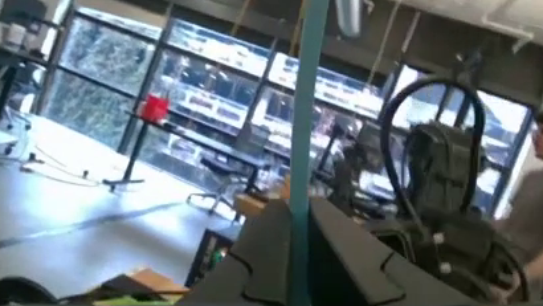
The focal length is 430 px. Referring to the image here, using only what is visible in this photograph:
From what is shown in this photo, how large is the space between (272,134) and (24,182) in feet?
7.58

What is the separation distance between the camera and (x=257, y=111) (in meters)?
4.51

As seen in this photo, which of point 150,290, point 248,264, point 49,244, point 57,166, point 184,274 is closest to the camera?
point 248,264

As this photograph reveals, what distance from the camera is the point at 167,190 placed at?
465.2cm

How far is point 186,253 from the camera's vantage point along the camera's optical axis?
330.0 centimetres

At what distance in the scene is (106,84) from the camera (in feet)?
15.75

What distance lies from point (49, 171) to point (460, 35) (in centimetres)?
413.8

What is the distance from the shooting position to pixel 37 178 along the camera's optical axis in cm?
370.4

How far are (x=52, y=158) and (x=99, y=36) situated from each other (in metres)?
1.55

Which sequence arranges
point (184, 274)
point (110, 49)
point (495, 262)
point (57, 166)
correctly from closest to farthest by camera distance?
point (495, 262), point (184, 274), point (57, 166), point (110, 49)

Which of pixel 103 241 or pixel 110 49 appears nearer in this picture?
pixel 103 241

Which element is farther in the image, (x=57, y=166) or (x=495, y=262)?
(x=57, y=166)

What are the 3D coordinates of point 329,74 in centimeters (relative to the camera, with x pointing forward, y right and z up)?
(431.9, 57.7, 78.6)

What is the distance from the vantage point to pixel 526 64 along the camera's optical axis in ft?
13.38

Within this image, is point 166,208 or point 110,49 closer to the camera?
point 166,208

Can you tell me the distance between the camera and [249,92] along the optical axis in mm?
4549

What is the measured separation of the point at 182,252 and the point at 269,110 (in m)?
1.82

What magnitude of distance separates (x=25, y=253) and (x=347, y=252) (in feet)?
9.13

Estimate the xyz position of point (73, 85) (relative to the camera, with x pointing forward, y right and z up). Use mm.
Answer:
(4876, -2290, 781)

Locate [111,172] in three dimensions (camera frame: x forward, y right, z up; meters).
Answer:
(4.434, -1.664, -0.206)

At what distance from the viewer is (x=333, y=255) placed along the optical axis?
0.08m

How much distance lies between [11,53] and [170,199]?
201.4cm

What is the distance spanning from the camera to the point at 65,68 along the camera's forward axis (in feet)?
16.02
